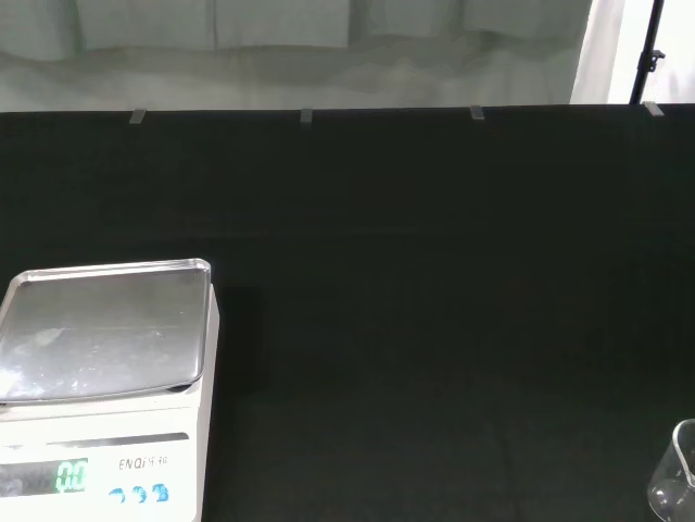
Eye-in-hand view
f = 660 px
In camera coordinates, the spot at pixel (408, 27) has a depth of 1035 mm.
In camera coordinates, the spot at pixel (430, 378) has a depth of 636 mm.
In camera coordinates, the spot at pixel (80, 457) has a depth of 514 mm.
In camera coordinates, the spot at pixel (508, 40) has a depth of 1056 mm.
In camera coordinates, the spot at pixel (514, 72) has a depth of 1085 mm.
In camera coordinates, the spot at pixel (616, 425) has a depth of 596 mm.
